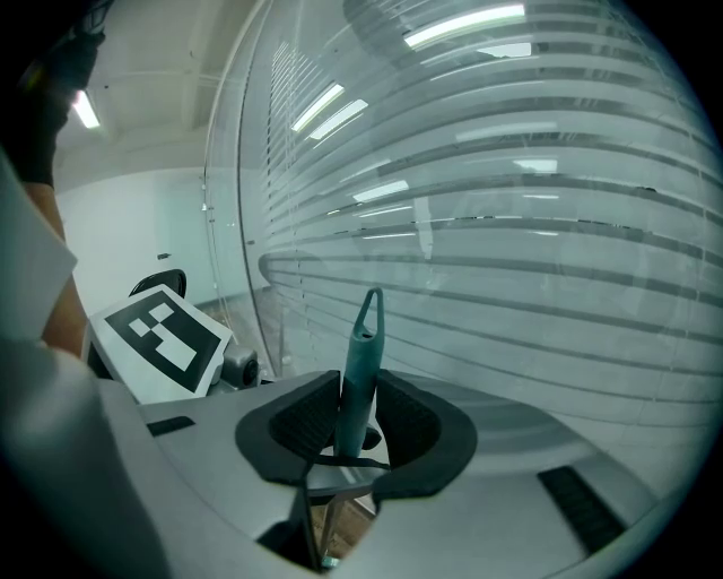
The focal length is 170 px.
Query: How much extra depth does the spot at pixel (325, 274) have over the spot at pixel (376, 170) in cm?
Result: 8
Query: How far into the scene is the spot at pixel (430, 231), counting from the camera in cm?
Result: 11
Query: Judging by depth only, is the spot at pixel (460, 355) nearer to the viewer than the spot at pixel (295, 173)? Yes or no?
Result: Yes.
